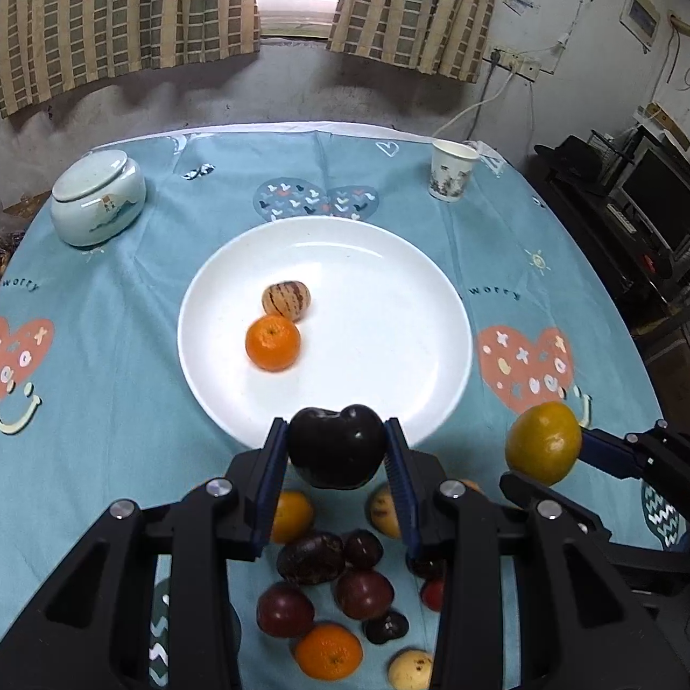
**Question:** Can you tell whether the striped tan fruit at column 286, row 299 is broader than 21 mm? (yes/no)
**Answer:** Yes

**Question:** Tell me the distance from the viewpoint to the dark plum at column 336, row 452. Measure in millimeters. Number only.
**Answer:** 105

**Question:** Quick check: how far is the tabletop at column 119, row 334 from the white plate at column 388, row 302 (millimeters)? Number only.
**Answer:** 268

